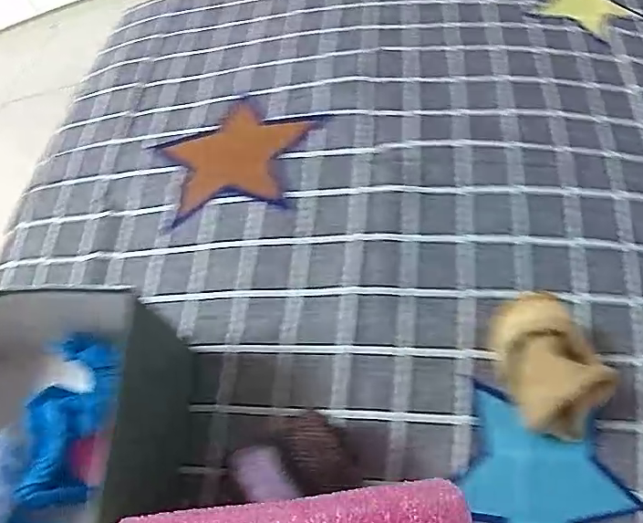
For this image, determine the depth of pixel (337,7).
That's 550 mm.
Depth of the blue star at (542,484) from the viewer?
290 mm from the camera.
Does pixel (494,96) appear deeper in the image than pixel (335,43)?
No.
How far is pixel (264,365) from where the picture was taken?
About 366 mm.
